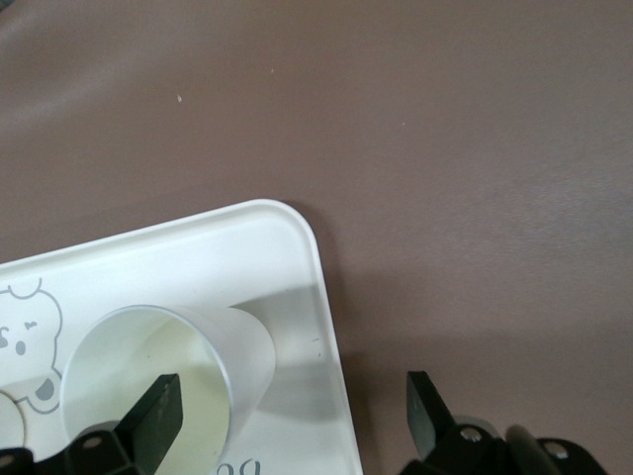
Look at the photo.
1. Relative to where the hand is now, is the cup at pixel (221, 350) left or right?
Left.
2. Across and up/down, how far is the tray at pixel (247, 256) from where the TCP is pointing in metres?
Left 0.031m, up 0.041m.
3. Robot, how far forward along the gripper's axis is the tray from your fingertips in metres?
0.073m.
